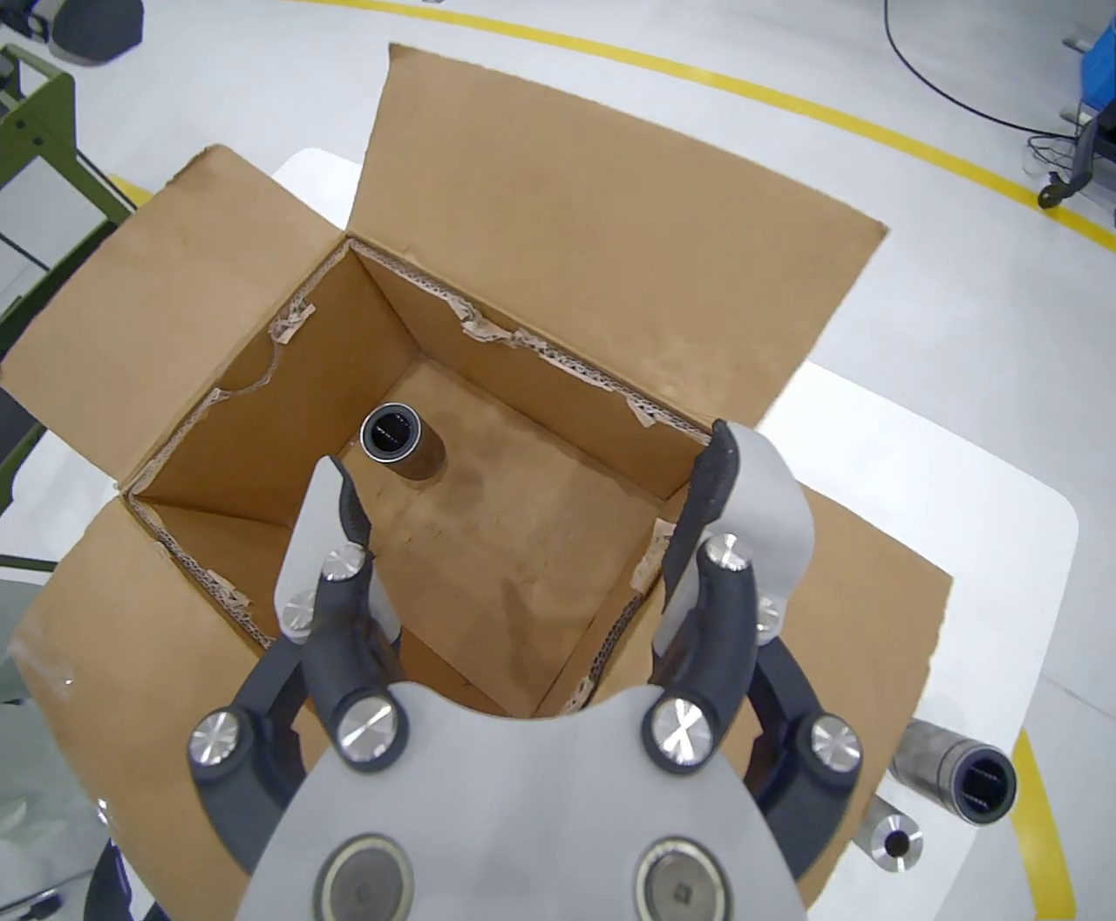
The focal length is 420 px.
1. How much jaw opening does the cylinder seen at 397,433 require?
4.5 cm
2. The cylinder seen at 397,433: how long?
7.6 cm
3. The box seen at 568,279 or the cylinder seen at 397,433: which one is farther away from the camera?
the cylinder
